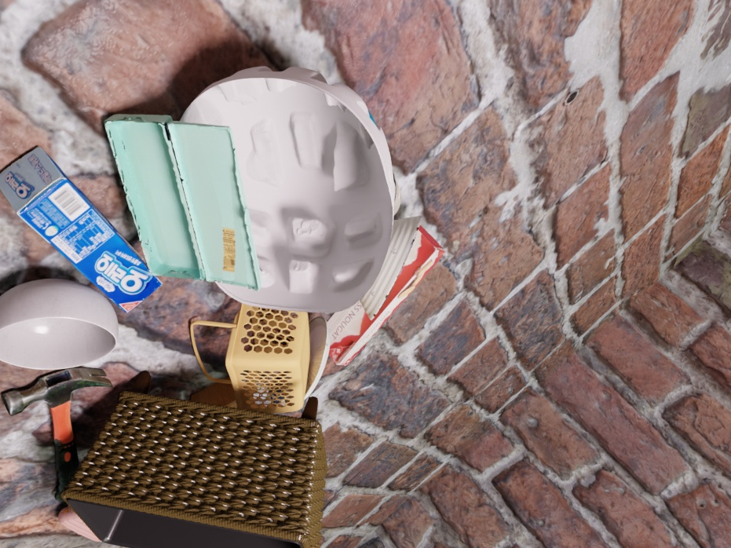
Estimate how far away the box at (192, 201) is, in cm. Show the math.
Endpoints: (106, 119), (256, 289)
Physical size ≈ 22.5 cm
Apparent size = √((256 - 106)² + (289 - 119)²) = 227 px
Focal length ≈ 720 px
Distance = focal length × physical size / apparent size = 720 × 22.5 / 227 = 71.4 cm
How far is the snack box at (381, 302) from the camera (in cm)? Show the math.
Endpoints: (430, 234), (328, 353)
Physical size ≈ 26.9 cm
Apparent size = √((430 - 328)² + (353 - 234)²) = 157 px
Distance = focal length × physical size / apparent size = 720 × 26.9 / 157 = 123.4 cm
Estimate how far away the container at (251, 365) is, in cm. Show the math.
Endpoints: (192, 349), (310, 349)
Physical size ≈ 17.6 cm
Apparent size = 310 - 192 = 118 px
Distance = focal length × physical size / apparent size = 720 × 17.6 / 118 = 107.4 cm
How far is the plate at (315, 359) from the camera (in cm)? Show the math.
Endpoints: (323, 317), (299, 413)
Physical size ≈ 16.1 cm
Apparent size = √((323 - 299)² + (413 - 317)²) = 99 px
Distance = focal length × physical size / apparent size = 720 × 16.1 / 99 = 117.1 cm
